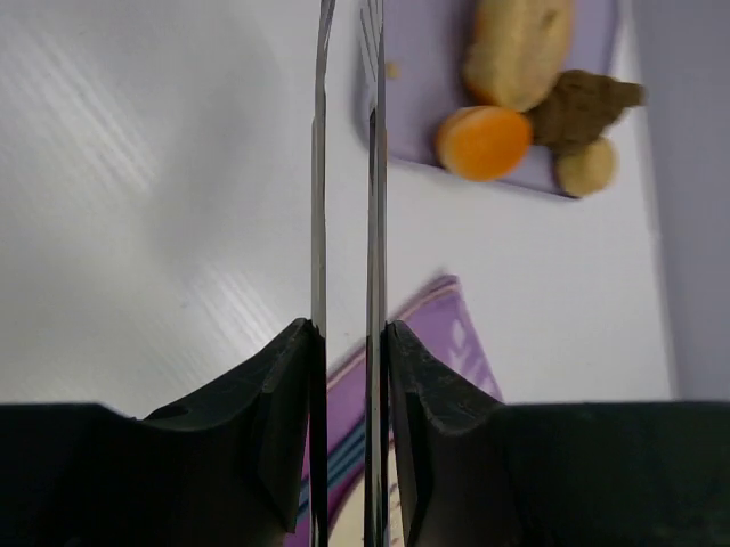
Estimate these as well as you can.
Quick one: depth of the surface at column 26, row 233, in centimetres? 21.1 centimetres
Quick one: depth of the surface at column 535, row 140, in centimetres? 38.8 centimetres
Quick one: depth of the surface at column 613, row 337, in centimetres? 59.8 centimetres
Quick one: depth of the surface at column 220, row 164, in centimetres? 25.9 centimetres
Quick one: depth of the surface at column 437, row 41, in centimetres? 33.4 centimetres
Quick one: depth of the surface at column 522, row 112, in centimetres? 37.4 centimetres
